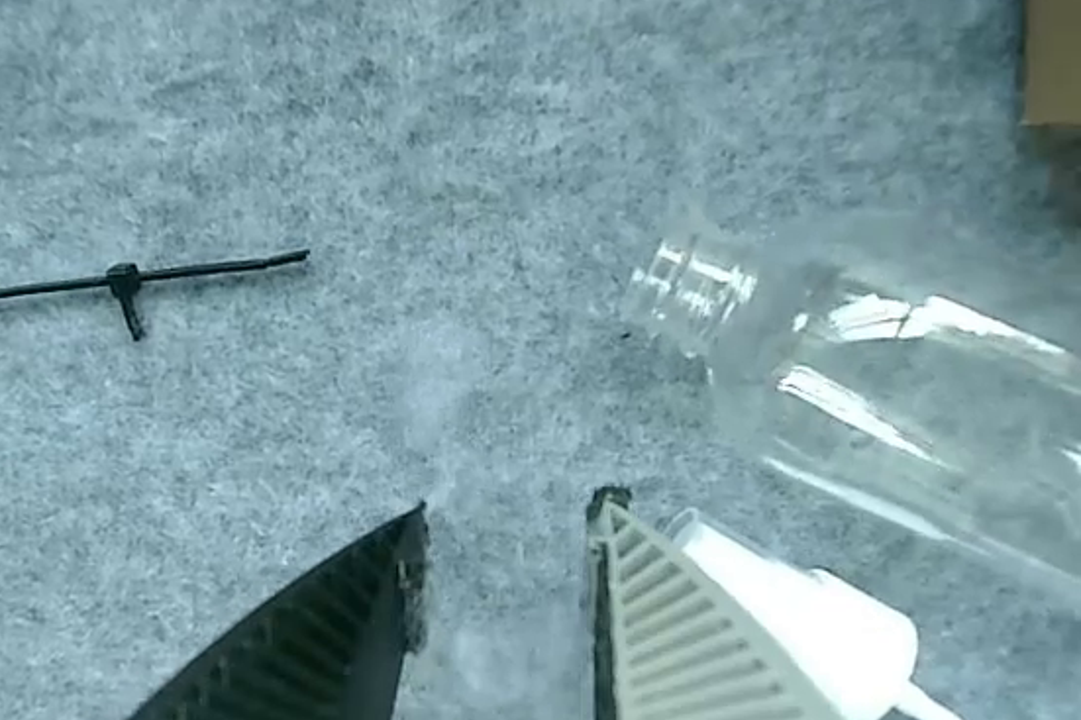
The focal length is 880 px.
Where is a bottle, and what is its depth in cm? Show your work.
Location: (895, 399)
Opposite edges: (831, 493), (918, 293)
Size in the image = sqrt((918 - 831)**2 + (493 - 293)**2) = 218 px
True size ~ 3.6 cm
Depth = focal length * true size / size in the image = 880 * 3.6 / 218 = 14.5 cm
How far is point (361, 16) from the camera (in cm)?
14.4
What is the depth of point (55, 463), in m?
0.172
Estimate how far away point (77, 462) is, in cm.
17.1
